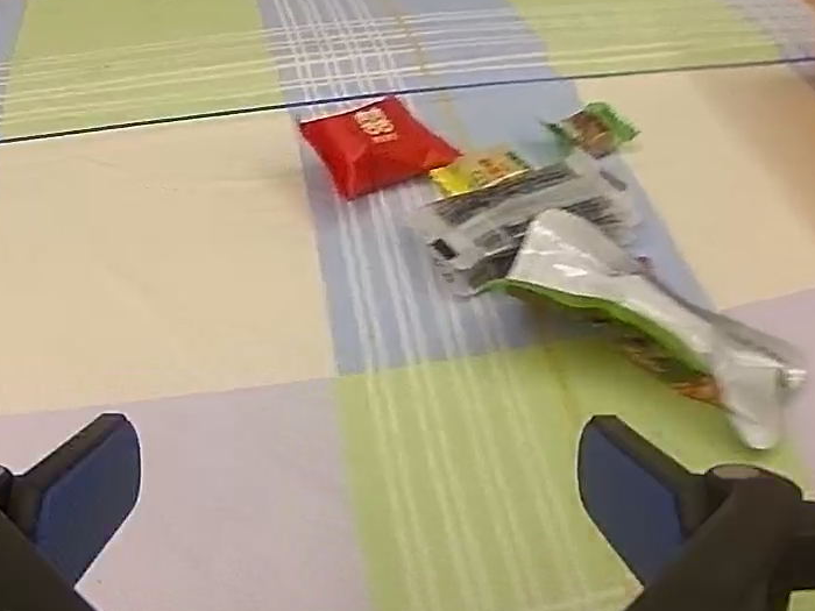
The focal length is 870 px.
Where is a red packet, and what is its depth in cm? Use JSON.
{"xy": [376, 147], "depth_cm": 36.7}
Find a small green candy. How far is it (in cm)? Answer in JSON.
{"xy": [594, 132], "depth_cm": 39.5}
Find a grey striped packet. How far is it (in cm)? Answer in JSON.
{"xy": [524, 213], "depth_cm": 33.2}
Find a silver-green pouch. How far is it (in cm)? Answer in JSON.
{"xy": [638, 314], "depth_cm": 28.2}
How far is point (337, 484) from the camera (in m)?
0.266
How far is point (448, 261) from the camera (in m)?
0.322
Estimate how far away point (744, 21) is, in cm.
51.1
